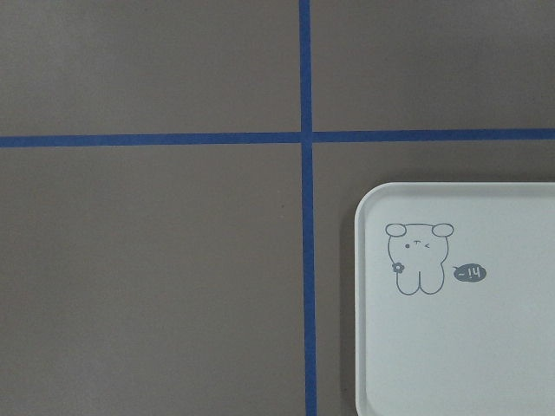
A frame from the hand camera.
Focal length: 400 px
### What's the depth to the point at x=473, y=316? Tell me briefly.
The point at x=473, y=316 appears at a camera distance of 0.356 meters.

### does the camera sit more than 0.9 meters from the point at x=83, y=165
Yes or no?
no

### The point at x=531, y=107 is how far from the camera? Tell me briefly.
Looking through the camera, the point at x=531, y=107 is about 0.361 meters away.

